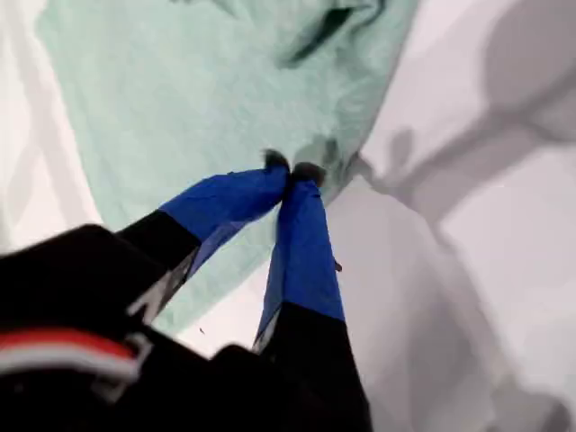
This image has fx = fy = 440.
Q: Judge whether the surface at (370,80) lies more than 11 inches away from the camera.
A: no
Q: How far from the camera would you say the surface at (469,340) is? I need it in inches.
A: 5.9
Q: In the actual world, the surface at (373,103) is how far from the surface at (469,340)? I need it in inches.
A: 3.4
